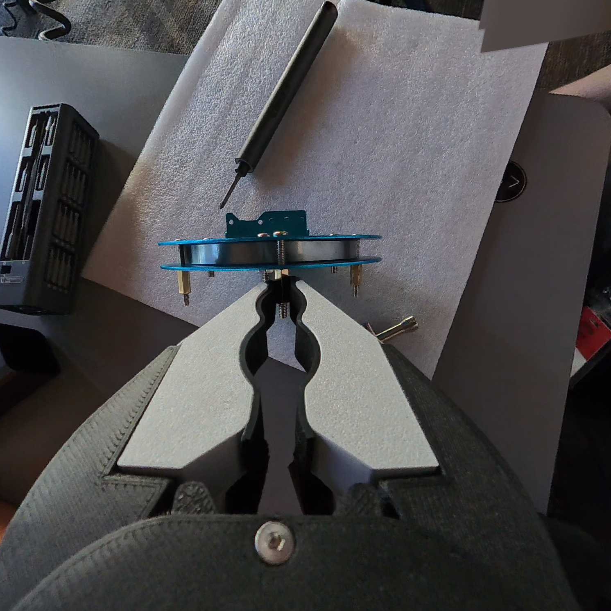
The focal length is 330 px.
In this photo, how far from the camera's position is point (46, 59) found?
32.5 cm

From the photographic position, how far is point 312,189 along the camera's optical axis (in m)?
0.256

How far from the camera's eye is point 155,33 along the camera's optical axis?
125.2cm

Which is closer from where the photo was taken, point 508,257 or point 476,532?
point 476,532

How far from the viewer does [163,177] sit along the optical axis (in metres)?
0.274

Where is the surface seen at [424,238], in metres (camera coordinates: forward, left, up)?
(0.238, -0.082, 0.046)

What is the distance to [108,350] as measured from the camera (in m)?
0.245

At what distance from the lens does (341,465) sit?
0.218 ft

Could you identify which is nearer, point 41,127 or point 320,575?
point 320,575

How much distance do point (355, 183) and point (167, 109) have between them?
183mm

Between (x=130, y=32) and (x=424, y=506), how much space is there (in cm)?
177.7

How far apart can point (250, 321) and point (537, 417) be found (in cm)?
19.8

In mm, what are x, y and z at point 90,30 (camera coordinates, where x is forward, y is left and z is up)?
(1292, 866, 1099)

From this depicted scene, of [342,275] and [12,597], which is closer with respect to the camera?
[12,597]

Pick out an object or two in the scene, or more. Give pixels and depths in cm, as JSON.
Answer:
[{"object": "foam sheet", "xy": [381, 141], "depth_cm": 25.8}]

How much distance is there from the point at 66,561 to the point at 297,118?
0.295m

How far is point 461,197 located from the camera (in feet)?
0.795

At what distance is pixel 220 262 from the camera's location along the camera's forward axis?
135mm
